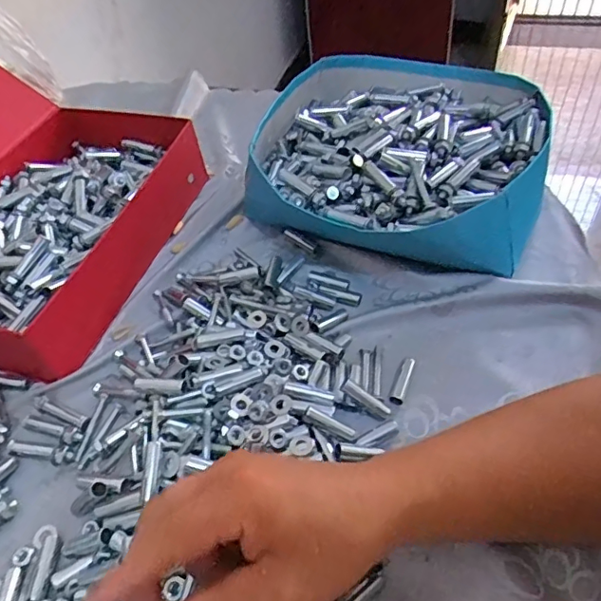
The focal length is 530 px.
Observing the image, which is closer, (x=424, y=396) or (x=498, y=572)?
(x=498, y=572)

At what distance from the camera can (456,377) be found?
43.0 centimetres

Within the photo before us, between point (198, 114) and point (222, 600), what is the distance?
24.62 inches

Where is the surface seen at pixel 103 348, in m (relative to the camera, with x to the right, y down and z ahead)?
(-0.177, 0.043, 0.478)

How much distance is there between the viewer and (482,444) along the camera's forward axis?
0.307 m

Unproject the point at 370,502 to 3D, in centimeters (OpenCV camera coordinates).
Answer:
(3.5, 10.2, 27.0)

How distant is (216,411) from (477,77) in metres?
0.460

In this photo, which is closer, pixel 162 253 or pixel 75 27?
pixel 162 253

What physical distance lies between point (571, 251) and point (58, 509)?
0.492 m

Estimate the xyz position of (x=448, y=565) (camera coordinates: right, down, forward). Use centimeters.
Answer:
(9.3, 16.6, 33.7)

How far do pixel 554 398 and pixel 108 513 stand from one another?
304 millimetres

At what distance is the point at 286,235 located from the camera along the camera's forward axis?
545 millimetres

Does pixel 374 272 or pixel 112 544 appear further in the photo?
pixel 374 272

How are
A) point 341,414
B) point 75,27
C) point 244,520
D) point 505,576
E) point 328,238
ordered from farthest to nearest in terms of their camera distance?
point 75,27 > point 328,238 > point 341,414 > point 505,576 > point 244,520

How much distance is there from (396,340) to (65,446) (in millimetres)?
277

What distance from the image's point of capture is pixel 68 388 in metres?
0.453

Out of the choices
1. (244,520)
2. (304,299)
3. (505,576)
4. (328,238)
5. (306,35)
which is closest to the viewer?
(244,520)

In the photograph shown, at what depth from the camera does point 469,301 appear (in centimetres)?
46.0

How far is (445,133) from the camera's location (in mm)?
495

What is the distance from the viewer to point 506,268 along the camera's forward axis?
0.491 meters

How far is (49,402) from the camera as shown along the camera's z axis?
44.2 cm

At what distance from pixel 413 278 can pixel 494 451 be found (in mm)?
222

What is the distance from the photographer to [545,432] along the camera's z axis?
1.014 feet
